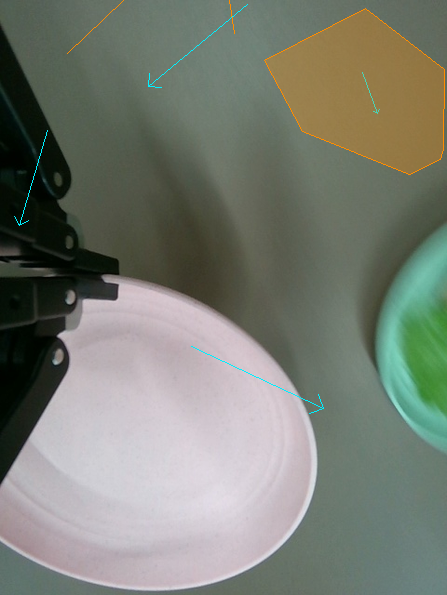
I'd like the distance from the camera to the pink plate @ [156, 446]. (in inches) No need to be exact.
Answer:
8
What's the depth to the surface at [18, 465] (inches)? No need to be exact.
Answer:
8
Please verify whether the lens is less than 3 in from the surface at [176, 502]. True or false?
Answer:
False.
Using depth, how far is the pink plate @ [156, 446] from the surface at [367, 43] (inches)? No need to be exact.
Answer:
10
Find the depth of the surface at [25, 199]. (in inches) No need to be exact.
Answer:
4
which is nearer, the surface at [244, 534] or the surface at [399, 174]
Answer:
surface at [244, 534]
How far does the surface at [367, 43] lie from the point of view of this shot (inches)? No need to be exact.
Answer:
8
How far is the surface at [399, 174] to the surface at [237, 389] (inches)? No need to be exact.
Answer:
7
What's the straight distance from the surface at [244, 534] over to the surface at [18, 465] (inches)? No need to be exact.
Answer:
5
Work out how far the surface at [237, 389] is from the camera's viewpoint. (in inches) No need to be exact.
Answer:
7
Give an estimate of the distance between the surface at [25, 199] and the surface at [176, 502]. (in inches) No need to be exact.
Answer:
7
